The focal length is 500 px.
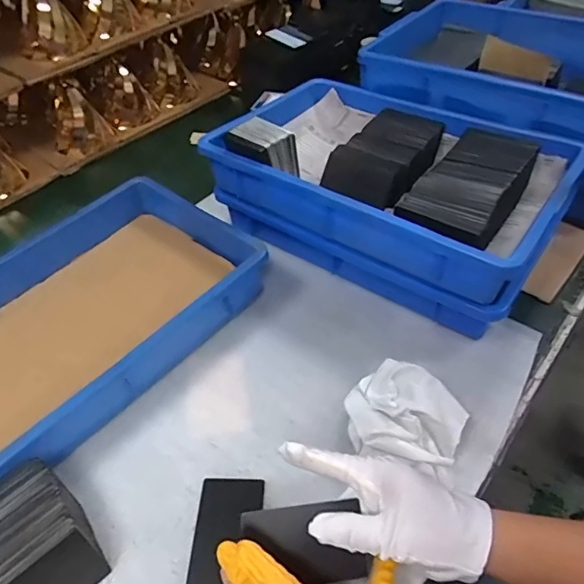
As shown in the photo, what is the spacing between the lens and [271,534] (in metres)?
0.346

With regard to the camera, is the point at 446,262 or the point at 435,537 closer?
the point at 435,537

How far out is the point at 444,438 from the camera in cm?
41.6

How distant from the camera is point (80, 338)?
49.6 cm

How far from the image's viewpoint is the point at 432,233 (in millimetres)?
433

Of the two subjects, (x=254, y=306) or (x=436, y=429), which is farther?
(x=254, y=306)

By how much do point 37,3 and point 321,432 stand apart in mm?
673

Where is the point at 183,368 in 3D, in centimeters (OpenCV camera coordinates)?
(-10.9, 7.6, 50.2)

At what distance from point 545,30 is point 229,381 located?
2.089 ft

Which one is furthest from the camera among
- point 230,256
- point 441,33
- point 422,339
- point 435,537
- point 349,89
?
point 441,33

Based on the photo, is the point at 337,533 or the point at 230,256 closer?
the point at 337,533

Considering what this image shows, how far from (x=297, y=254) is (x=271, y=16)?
0.732 m

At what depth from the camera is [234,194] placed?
0.577 meters

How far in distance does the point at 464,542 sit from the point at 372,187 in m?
0.397

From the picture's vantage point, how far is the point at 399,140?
59.2cm

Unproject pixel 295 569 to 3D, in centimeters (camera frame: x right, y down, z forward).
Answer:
(0.2, 19.0, 34.6)

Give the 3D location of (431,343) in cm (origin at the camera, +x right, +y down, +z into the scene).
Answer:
(14.0, 5.2, 50.4)

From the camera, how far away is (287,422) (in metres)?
0.457

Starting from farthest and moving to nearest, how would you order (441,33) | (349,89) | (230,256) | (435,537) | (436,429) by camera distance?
(441,33), (349,89), (230,256), (436,429), (435,537)

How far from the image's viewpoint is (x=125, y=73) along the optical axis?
797 millimetres

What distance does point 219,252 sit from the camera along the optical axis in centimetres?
57.4

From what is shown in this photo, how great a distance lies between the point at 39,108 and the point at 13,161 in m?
0.196

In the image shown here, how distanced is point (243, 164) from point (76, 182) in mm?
359
